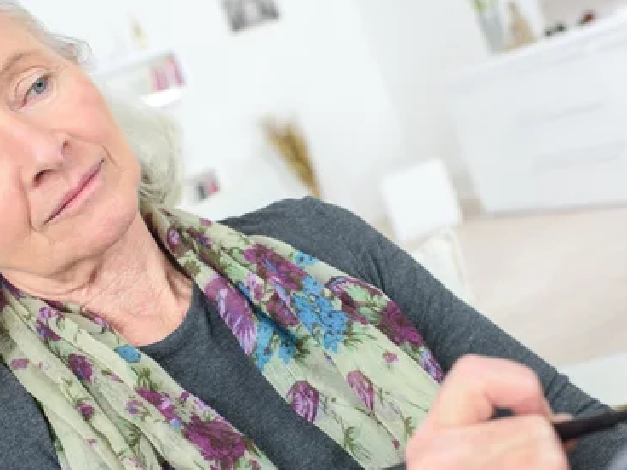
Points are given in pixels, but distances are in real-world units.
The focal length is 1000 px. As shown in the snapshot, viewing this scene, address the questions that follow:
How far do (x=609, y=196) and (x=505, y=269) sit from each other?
2.51 feet

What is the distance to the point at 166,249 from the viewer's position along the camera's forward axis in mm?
1450

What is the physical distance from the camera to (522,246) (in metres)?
4.61

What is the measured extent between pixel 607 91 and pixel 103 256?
139 inches

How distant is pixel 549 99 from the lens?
4.81 meters

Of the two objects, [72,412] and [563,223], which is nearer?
[72,412]

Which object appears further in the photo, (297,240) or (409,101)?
(409,101)

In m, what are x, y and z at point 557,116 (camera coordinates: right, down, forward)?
(1.16, -0.56, 4.84)

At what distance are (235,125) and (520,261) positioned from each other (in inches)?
123

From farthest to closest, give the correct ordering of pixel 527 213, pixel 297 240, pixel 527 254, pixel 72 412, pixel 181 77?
pixel 181 77
pixel 527 213
pixel 527 254
pixel 297 240
pixel 72 412

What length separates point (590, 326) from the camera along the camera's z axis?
10.4 feet

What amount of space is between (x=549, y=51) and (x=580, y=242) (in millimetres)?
957

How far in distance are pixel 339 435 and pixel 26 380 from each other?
1.27 ft

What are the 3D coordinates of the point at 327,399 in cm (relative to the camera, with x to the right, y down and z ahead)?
(2, 21, 125)

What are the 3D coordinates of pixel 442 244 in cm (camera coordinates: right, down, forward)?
(25, 2, 196)

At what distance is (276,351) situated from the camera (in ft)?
4.21

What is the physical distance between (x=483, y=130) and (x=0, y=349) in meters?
4.49

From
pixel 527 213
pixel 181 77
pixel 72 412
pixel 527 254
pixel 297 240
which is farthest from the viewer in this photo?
pixel 181 77

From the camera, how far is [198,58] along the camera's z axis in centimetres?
694

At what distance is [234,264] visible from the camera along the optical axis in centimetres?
138

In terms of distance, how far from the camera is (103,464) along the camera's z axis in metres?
1.11

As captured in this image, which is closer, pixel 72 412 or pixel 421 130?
pixel 72 412

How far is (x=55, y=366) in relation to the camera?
1.19 metres
